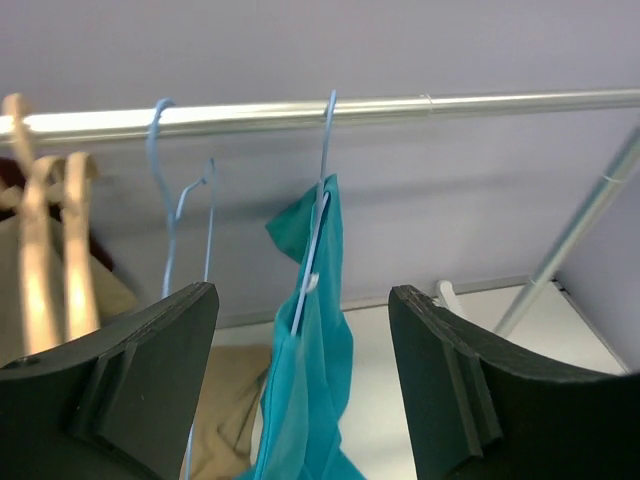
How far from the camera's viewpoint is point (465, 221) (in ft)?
2.465

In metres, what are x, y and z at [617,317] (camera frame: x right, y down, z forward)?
(0.645, 0.153, 0.826)

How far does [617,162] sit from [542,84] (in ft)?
0.682

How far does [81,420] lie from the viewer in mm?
65

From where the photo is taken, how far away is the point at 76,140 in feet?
0.805

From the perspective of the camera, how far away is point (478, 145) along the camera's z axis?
62.5cm

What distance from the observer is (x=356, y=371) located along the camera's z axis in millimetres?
714

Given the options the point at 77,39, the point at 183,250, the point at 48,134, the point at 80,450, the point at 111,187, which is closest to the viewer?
the point at 80,450

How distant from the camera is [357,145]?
0.574 metres

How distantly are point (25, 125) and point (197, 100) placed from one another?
261 millimetres

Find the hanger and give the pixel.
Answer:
[322,180]

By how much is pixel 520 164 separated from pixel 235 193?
48.9 centimetres

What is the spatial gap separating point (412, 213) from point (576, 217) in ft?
0.890

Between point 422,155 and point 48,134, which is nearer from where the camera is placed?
point 48,134

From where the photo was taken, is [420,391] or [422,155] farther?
[422,155]

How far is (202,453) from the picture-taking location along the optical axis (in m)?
0.578

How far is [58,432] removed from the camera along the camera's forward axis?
2.40 inches

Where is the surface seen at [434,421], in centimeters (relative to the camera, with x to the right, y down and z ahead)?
(2.9, 4.3, 9.6)
